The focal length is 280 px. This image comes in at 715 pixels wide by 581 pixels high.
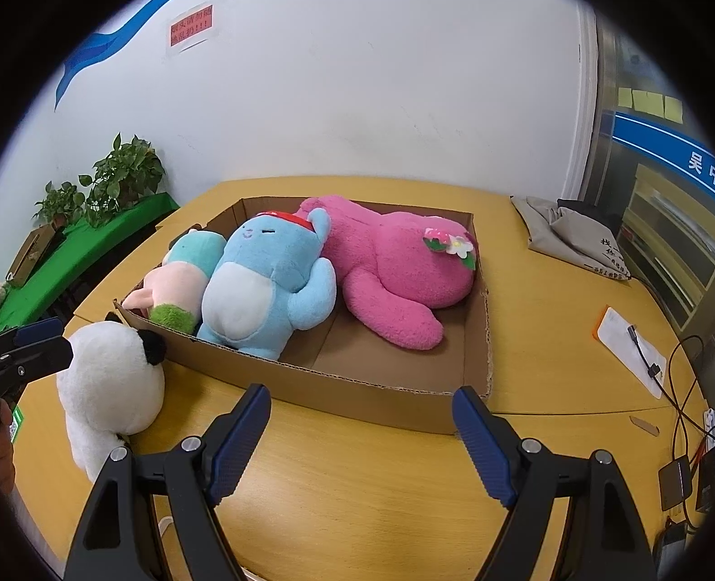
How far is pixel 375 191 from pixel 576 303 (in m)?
0.596

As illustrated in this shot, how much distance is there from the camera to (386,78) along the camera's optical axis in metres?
0.674

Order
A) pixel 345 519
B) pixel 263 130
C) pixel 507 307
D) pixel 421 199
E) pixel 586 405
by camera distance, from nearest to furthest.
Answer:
pixel 345 519 → pixel 586 405 → pixel 507 307 → pixel 421 199 → pixel 263 130

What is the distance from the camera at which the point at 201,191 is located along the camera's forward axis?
1.037 meters

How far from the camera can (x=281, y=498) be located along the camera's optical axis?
7.47 inches

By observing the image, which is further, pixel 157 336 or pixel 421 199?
pixel 421 199

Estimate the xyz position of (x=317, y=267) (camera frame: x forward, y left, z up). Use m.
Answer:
(0.305, 0.044, 0.026)

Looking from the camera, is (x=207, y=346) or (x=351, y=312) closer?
(x=207, y=346)

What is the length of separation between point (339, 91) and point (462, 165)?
0.466 meters

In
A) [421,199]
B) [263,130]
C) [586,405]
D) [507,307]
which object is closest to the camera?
[586,405]

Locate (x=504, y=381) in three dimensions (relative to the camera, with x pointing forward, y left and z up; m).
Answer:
(0.282, -0.174, -0.104)

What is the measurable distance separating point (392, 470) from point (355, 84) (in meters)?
0.951

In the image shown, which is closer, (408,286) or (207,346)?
(207,346)

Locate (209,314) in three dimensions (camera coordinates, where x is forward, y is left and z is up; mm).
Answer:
(266, 158, -23)

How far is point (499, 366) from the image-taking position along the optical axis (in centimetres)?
29.9

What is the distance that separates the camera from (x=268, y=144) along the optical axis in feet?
2.874

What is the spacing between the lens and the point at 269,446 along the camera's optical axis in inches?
9.08

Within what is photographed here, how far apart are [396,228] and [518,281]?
0.258 m

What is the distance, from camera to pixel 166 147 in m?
0.909

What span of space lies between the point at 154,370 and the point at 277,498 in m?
0.180

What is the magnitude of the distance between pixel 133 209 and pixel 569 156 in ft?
5.699

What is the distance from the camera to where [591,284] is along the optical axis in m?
0.430

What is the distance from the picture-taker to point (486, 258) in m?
0.491
